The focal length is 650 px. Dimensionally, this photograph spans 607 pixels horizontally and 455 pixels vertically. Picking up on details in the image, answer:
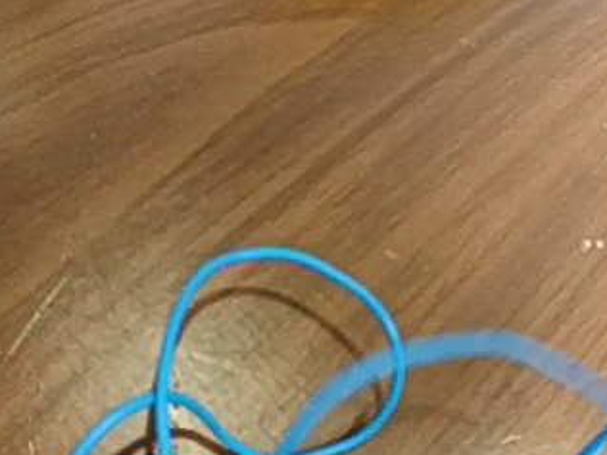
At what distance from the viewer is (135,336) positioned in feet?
0.375

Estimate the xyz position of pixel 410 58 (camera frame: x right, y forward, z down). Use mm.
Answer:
(27, 164, -44)

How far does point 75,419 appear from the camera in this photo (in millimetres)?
105

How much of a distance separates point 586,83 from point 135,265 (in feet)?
0.467

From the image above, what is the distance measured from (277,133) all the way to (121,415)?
0.223 feet

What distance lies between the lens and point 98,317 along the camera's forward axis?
114mm

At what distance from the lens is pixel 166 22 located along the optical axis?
14.8 cm

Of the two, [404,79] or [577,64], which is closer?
[404,79]

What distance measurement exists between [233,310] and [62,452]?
4.1cm

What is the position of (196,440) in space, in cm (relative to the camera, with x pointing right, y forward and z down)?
(-2.0, 10.9, 3.7)

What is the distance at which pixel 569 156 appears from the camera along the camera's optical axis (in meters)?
0.165

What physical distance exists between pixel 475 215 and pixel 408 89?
37 millimetres

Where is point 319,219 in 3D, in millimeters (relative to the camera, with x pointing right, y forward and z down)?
(3, 135, -2)

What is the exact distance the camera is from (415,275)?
0.445 ft

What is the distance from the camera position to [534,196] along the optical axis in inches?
6.11

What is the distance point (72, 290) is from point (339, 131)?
68 millimetres

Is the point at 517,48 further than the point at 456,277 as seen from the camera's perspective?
Yes

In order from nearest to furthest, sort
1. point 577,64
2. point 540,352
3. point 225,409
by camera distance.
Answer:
point 225,409 → point 540,352 → point 577,64

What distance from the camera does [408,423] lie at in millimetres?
120

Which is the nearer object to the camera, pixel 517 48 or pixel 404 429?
pixel 404 429

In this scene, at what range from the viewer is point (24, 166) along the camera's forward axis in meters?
0.123

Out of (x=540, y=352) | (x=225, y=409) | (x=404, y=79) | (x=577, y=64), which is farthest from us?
(x=577, y=64)
